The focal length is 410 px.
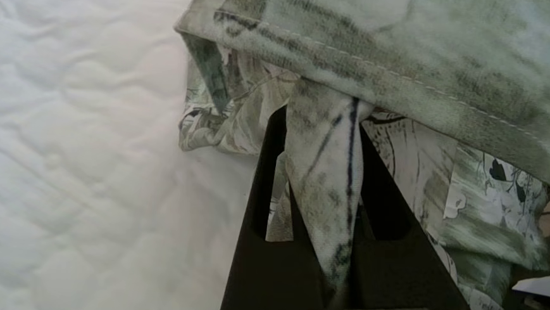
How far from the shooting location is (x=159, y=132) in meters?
0.47

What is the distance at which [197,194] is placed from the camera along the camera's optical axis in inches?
17.38

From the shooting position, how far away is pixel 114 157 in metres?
0.45

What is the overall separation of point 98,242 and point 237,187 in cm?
15.5

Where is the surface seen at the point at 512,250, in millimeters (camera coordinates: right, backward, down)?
(239, -413, 96)

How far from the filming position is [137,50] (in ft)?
1.62

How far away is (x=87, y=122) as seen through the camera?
18.33 inches

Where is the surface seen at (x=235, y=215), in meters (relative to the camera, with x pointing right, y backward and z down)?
(-0.042, -0.435, 0.064)

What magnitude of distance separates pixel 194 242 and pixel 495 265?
0.30m

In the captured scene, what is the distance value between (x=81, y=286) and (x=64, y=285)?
0.02 m

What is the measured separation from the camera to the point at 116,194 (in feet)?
1.44

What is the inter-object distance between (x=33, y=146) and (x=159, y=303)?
0.23 meters

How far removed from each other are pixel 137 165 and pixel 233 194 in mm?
113

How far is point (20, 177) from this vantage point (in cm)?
44.7

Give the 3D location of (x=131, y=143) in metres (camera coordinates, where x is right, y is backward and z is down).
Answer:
(-0.162, -0.459, -0.013)

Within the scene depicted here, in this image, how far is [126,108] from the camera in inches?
18.57

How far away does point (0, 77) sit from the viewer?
48.7 cm

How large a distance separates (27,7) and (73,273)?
13.76 inches
